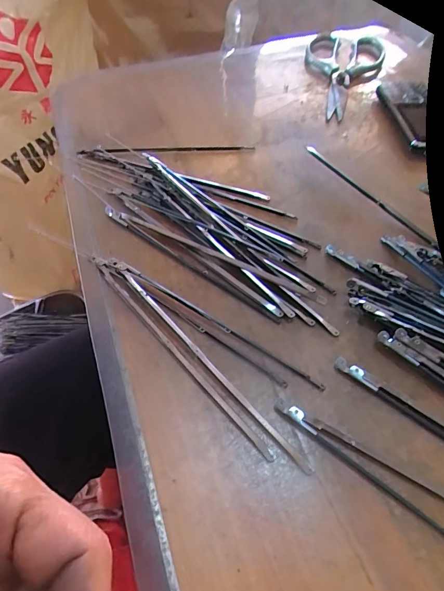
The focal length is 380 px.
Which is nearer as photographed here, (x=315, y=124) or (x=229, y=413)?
(x=229, y=413)

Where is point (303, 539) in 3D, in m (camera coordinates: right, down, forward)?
(0.039, 0.117, 0.181)

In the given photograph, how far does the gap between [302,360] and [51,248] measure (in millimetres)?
986

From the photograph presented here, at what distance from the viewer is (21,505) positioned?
0.398 feet

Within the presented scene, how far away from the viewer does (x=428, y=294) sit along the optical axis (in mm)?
244

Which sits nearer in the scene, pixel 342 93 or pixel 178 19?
pixel 342 93

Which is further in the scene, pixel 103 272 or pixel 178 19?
pixel 178 19

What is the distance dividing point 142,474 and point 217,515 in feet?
0.142

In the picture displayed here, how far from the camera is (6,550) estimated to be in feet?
0.385

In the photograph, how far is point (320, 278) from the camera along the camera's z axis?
27.4cm

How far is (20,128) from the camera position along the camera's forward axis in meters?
0.648

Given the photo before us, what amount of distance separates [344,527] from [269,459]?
4.6 cm

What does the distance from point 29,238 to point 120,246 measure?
865 millimetres

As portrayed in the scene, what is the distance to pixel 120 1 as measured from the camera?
2.219 ft

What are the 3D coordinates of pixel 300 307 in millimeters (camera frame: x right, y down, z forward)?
(53, 8, 255)

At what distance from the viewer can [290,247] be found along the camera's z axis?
28.9 centimetres

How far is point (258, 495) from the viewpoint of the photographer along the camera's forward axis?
7.56 inches

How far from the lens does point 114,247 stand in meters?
0.302

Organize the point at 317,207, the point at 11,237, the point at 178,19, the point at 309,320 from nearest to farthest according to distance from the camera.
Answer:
the point at 309,320 → the point at 317,207 → the point at 178,19 → the point at 11,237

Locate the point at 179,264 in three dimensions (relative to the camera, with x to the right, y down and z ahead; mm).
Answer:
(-32, -23, 284)

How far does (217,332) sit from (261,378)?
0.134 ft

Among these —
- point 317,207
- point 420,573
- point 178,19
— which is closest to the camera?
point 420,573

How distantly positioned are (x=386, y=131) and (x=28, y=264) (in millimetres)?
1024
